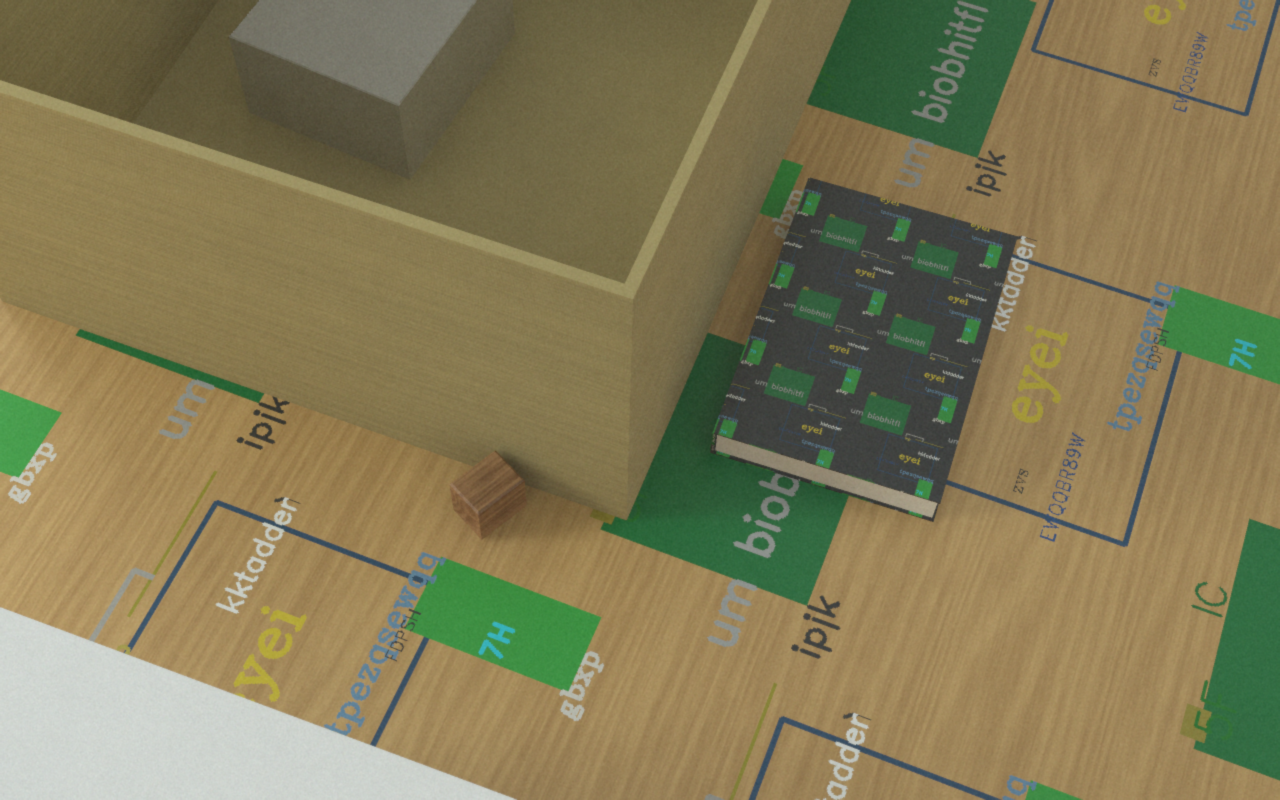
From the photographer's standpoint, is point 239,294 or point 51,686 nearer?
point 51,686

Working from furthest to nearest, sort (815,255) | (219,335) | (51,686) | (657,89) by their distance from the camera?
(657,89) > (815,255) > (219,335) > (51,686)

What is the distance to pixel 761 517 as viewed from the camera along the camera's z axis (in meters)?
0.961

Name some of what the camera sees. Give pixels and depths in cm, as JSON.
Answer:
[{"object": "block", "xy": [488, 494], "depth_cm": 92.9}]

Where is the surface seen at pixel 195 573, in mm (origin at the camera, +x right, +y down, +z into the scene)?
(-243, 95, 937)

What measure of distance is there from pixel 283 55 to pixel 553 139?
0.576 feet

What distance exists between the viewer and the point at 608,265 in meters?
1.044

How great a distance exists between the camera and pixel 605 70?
3.684 feet

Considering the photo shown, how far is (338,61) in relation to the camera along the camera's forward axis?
102.9 cm

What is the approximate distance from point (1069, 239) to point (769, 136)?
206mm

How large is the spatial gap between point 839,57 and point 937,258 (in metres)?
0.186

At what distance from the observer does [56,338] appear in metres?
1.013

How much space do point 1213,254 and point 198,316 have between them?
61.0cm

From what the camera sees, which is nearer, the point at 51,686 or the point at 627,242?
the point at 51,686

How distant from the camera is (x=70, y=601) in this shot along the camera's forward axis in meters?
0.927

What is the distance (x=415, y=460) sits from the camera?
3.200 feet

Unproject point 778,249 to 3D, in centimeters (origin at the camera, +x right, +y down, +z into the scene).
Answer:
(8.5, -9.3, 105.6)

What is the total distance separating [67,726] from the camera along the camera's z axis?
62.2 centimetres
